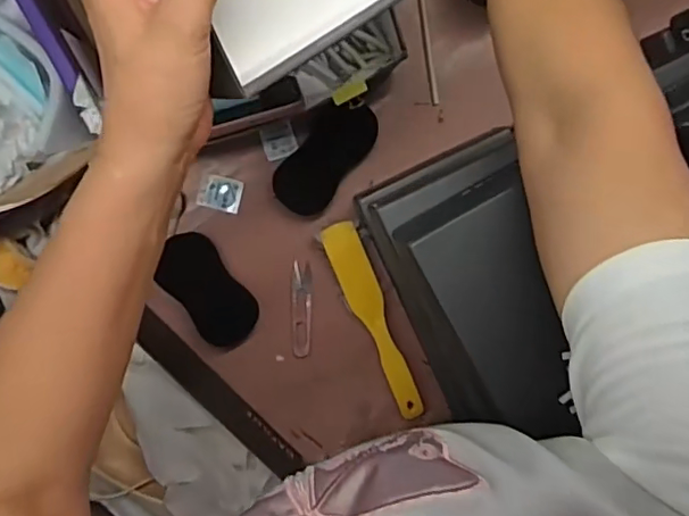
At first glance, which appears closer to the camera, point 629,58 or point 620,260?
point 620,260

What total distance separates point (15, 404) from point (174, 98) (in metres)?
0.17

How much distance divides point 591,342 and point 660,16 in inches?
18.44

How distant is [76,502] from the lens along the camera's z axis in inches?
13.41

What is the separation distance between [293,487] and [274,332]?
32.4cm

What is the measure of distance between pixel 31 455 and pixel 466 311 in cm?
26.0

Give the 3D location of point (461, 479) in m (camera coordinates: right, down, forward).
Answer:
(0.060, 0.113, 0.326)

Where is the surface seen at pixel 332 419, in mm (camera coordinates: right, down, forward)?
(-13, 181, 710)

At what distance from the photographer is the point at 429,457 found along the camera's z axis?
1.130 feet

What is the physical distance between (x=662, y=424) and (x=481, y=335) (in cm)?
16.4

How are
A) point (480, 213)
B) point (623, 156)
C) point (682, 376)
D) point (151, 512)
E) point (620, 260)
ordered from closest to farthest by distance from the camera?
point (682, 376) → point (620, 260) → point (623, 156) → point (480, 213) → point (151, 512)

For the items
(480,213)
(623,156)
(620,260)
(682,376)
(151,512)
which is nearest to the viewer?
(682,376)

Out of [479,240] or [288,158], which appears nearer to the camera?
[479,240]

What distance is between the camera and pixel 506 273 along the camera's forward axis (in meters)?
0.39

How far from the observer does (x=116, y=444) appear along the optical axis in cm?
64.1

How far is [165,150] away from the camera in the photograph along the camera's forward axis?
305 mm

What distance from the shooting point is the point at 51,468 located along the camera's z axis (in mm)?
326

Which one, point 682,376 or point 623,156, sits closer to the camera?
point 682,376

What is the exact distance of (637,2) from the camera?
64.7 cm

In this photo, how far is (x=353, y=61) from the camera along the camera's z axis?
0.64 m

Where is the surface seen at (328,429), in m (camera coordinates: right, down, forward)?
(-0.018, 0.190, 0.708)

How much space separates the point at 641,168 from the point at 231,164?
1.489ft

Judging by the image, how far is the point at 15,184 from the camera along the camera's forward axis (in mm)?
528
